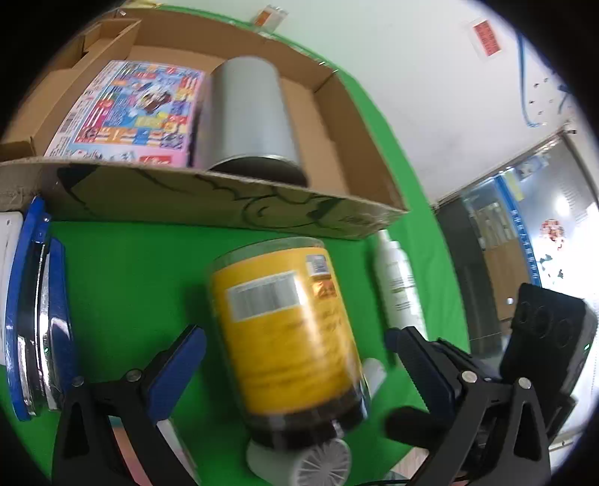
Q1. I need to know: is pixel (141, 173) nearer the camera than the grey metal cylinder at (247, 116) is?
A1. yes

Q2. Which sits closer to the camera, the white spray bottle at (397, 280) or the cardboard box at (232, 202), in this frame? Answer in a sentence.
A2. Between the white spray bottle at (397, 280) and the cardboard box at (232, 202), the one more in the foreground is the cardboard box.

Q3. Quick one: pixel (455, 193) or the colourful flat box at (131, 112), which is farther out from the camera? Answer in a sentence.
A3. Depth comparison of the colourful flat box at (131, 112) and pixel (455, 193): the farther is pixel (455, 193).

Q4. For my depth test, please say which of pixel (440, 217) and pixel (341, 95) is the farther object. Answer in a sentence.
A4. Of pixel (440, 217) and pixel (341, 95), the more distant from the viewpoint is pixel (440, 217).

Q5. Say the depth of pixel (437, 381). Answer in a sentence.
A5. The camera sees pixel (437, 381) at a depth of 6.5 cm.

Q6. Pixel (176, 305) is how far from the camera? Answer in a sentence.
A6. The distance between the lens and pixel (176, 305) is 14.6 cm.

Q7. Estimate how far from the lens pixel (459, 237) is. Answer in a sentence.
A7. Looking through the camera, pixel (459, 237) is about 197.9 cm away.

